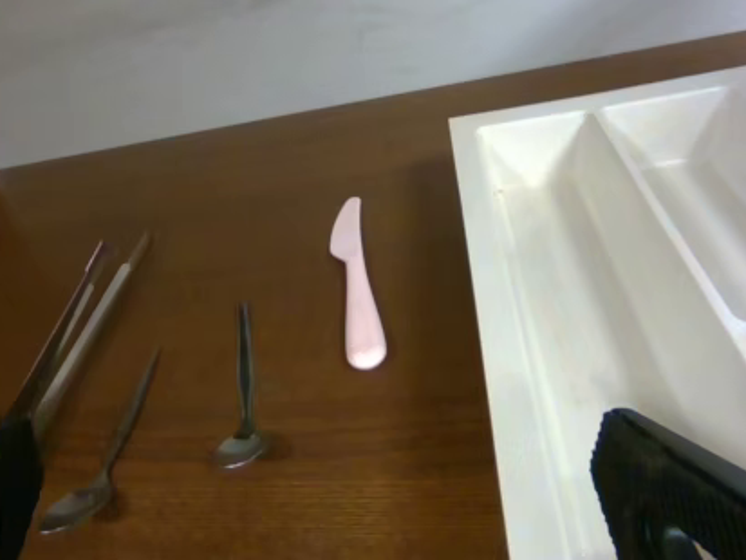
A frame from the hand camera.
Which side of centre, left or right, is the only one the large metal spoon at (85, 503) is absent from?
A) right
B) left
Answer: A
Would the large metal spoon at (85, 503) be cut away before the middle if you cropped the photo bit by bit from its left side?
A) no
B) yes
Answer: B
